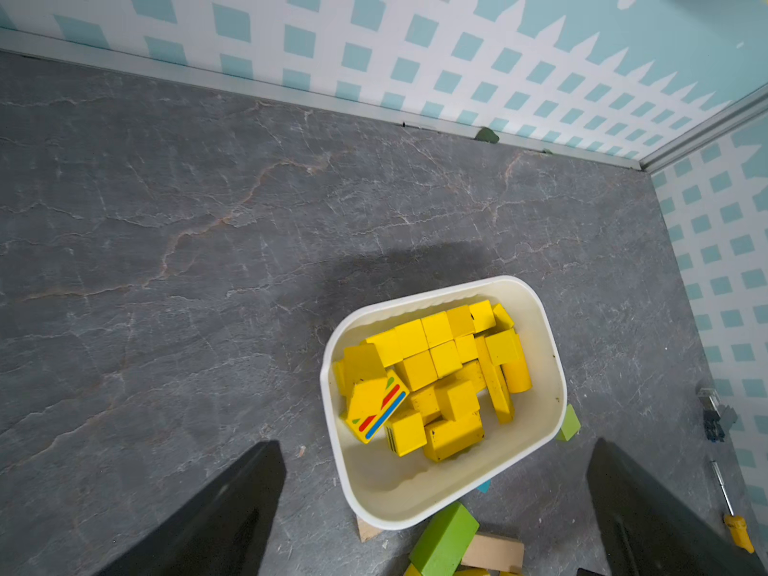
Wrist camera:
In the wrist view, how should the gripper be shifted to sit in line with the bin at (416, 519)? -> 1.3 centimetres left, 17.6 centimetres down.
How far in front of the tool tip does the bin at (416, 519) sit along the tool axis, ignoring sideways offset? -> About 8.0 centimetres.
